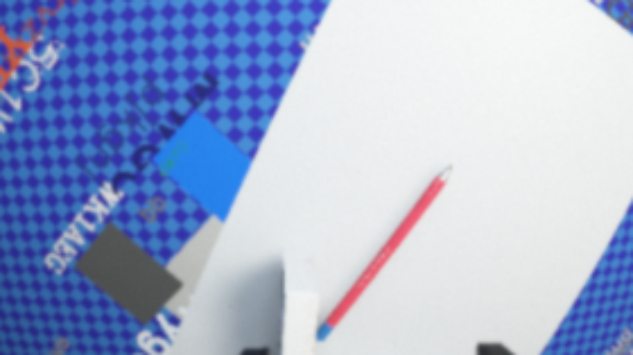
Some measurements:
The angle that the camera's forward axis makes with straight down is 15 deg.
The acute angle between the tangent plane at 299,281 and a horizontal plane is 89 deg.
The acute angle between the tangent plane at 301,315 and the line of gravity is 90 deg.
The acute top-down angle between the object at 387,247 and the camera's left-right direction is 55 deg.
